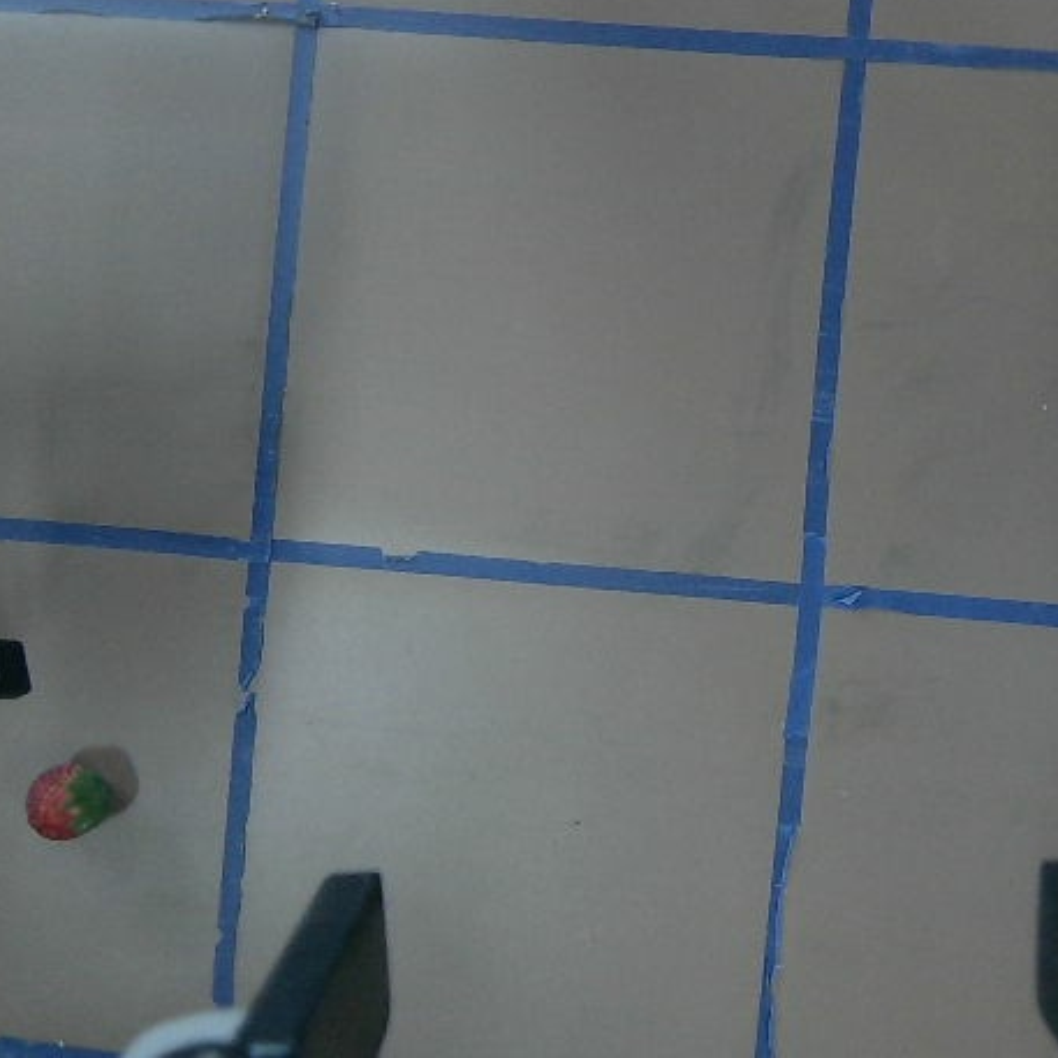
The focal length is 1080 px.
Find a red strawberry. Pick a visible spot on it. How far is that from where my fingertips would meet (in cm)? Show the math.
Where the fingertips would meet: at (705, 892), depth ≈ 16.0 cm
Red strawberry: at (72, 802), depth ≈ 45.6 cm
Forward = object depth - fingertip depth = 45.6 - 16.0 = 29.6 cm
Right of the fingertips ≈ -24.6 cm
Down from the fingertips ≈ 6.8 cm
Total distance = √(forward² + right² + down²) = √(29.6² + (-24.6)² + 6.8²) = 39.1 cm
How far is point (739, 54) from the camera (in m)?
0.47
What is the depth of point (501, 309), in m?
0.47
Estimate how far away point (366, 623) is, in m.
0.48
